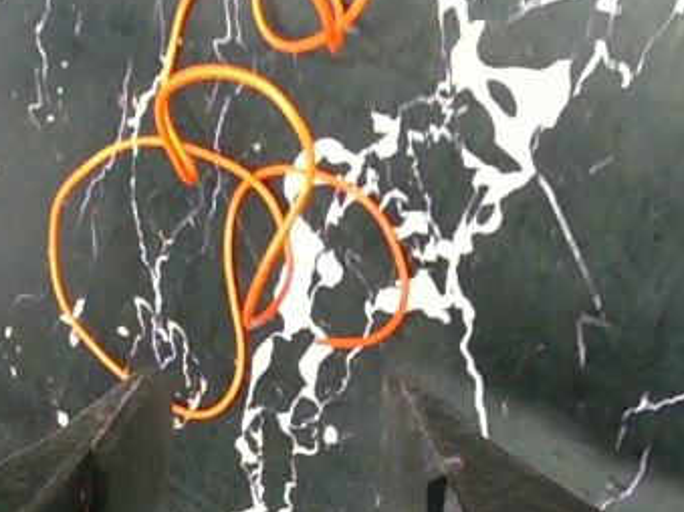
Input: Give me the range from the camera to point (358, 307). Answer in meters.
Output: Estimated at 0.215m.
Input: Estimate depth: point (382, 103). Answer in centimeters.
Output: The depth is 20.4cm.
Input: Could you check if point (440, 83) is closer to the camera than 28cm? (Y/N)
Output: Y
